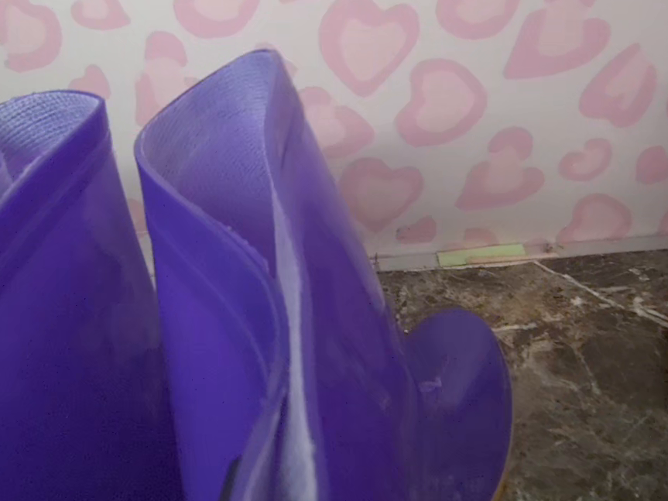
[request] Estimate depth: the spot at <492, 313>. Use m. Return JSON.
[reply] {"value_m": 0.440}
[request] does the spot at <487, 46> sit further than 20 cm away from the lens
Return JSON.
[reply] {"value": true}
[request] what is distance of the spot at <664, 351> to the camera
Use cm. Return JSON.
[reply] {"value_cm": 40.8}
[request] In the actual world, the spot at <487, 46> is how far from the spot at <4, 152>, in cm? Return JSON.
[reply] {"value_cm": 34.9}
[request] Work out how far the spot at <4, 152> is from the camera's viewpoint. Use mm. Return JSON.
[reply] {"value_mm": 149}
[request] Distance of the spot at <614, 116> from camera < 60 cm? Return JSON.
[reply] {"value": true}
